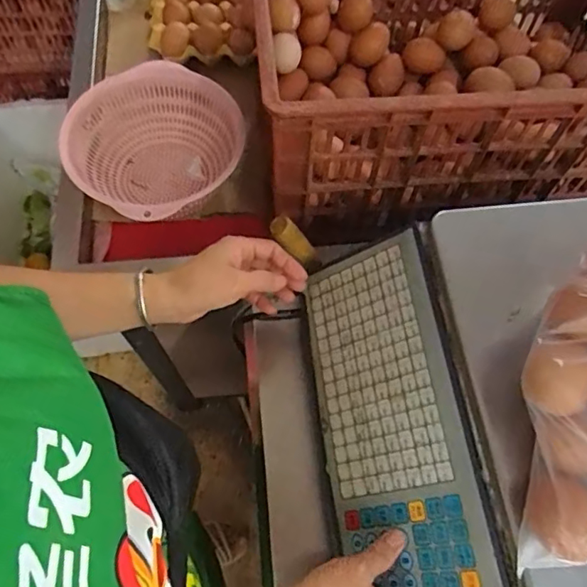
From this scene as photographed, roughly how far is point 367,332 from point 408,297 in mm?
52

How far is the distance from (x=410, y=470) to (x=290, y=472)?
0.513ft

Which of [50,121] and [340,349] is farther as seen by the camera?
[50,121]

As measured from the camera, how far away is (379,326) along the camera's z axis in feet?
1.591

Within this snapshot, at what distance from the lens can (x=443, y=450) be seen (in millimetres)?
418

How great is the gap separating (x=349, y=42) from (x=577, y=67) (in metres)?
0.291

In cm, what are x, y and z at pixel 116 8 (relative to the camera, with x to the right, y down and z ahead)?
(-29.2, -46.9, 87.3)

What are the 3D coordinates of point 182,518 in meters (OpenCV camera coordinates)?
(-0.090, 0.183, 0.429)

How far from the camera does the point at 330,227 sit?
0.700 meters

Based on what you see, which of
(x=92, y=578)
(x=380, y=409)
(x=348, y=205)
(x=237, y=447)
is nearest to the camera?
(x=92, y=578)

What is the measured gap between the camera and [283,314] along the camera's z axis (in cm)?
59.9

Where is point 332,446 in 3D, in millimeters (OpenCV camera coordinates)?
(36, 142, 492)

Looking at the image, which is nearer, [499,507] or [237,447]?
[499,507]

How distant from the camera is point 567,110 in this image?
49.9 centimetres

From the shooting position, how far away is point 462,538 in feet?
1.282

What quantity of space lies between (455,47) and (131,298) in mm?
536

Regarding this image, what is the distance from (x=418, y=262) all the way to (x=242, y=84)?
0.472m

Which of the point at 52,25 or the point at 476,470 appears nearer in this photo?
the point at 476,470

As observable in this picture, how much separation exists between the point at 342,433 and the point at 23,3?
54.72 inches

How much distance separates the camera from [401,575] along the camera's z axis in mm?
417

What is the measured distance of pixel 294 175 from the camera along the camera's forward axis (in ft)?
1.839

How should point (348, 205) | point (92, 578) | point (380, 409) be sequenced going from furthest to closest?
point (348, 205)
point (380, 409)
point (92, 578)

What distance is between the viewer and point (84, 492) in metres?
0.233
